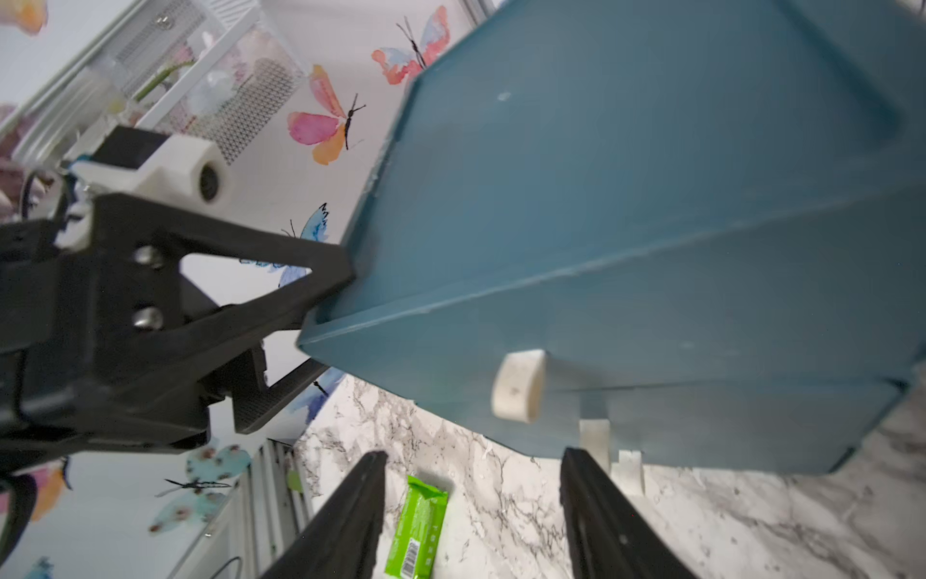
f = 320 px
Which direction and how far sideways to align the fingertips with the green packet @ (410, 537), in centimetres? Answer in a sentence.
The left/right displacement of the green packet @ (410, 537) relative to the tool tip is 5.1 cm left.

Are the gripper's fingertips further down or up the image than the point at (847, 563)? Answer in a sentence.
The gripper's fingertips are further up in the image.

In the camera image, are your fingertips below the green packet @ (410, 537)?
No.

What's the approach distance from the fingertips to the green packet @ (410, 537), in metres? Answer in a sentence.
For the fingertips to be even with the green packet @ (410, 537), the arm must advance 0.105 m.

